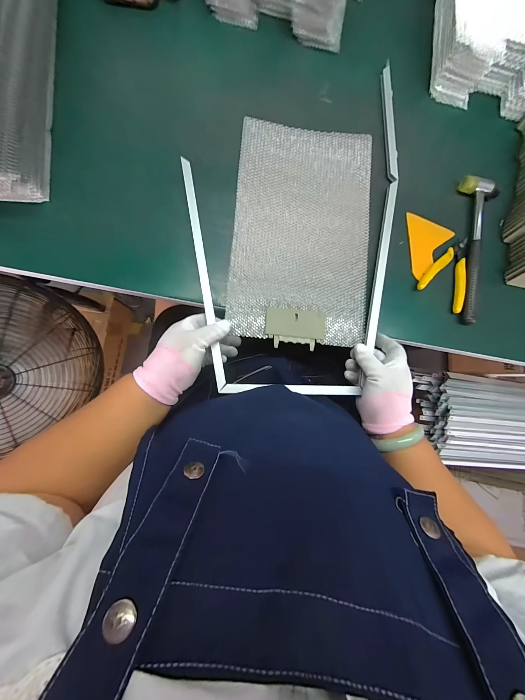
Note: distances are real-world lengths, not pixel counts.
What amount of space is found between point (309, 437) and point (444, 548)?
0.132 meters

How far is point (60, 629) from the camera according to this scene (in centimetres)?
12.0

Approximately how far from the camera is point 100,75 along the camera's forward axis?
39.6 cm

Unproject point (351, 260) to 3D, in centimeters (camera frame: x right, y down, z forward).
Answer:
(13.4, -13.4, 39.4)

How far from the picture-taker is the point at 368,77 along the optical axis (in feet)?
1.436

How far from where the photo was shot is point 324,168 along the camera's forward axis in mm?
406

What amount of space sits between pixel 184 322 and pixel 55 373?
1.680 ft

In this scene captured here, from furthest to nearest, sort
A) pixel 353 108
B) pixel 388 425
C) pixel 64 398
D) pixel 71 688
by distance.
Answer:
pixel 64 398 > pixel 353 108 > pixel 388 425 > pixel 71 688

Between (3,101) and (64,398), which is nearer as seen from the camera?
(3,101)

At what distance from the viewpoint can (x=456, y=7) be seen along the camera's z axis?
37.5cm

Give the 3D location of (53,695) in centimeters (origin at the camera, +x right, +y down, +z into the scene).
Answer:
(-8.0, 13.3, 10.3)

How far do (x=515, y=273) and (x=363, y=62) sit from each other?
429mm

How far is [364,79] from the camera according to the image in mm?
439

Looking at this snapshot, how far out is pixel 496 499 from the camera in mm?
718

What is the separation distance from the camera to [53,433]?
0.278 meters

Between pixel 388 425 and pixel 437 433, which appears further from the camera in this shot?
pixel 437 433

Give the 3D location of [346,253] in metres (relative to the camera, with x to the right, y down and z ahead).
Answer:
(0.127, -0.145, 0.396)

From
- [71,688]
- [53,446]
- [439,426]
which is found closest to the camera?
[71,688]

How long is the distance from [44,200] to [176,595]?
473 mm

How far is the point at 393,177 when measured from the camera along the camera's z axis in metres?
0.411

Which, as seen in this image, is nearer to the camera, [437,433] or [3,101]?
[3,101]

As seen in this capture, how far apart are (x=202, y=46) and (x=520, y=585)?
790 millimetres

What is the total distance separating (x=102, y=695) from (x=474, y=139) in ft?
2.404
